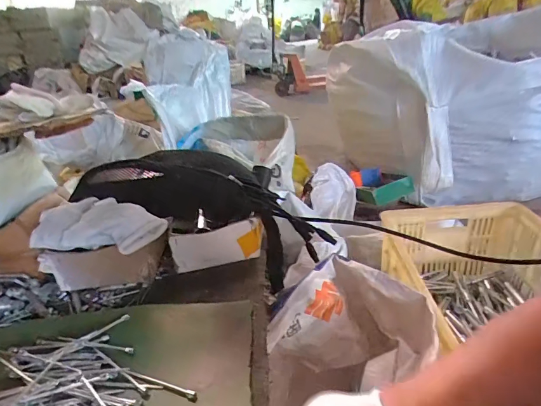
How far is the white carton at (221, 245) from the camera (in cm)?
51.3
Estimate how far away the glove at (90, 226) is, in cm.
49.4
